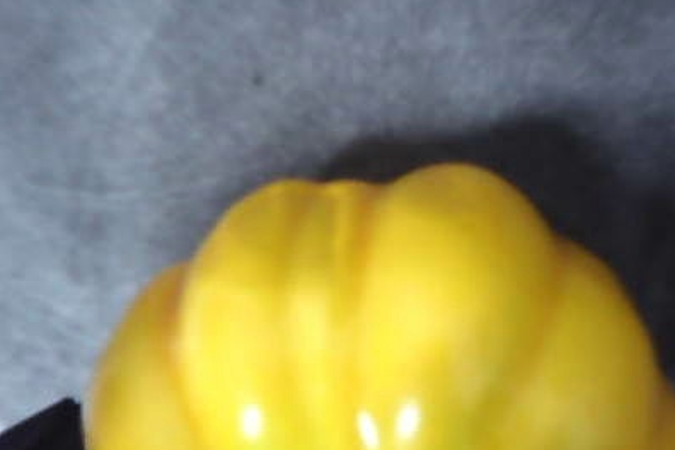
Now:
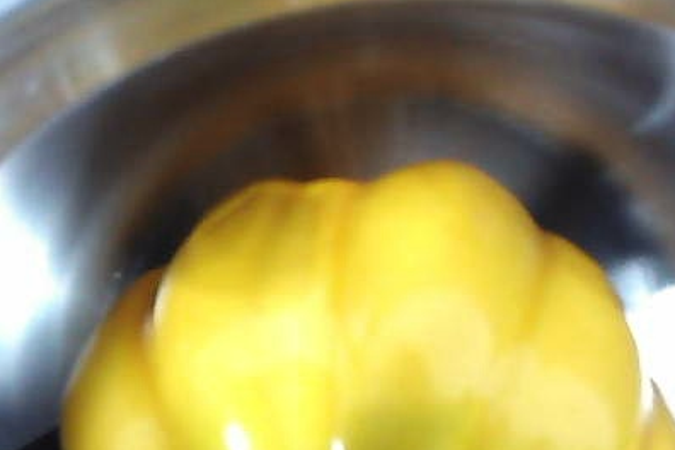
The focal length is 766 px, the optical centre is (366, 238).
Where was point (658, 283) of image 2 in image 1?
out of view
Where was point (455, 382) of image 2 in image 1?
moved
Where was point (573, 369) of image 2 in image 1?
moved
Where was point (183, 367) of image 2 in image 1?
moved
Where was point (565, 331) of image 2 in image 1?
moved
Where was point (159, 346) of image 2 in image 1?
moved
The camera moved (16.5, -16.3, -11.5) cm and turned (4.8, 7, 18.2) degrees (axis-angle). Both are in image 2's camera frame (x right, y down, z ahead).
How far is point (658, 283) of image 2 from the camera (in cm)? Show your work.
Match in image 1: out of view, so can't triangulate
Estimated depth ≈ 13.1 cm
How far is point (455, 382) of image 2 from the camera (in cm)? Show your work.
Match in image 1: it moved, so can't triangulate
Estimated depth ≈ 6.8 cm
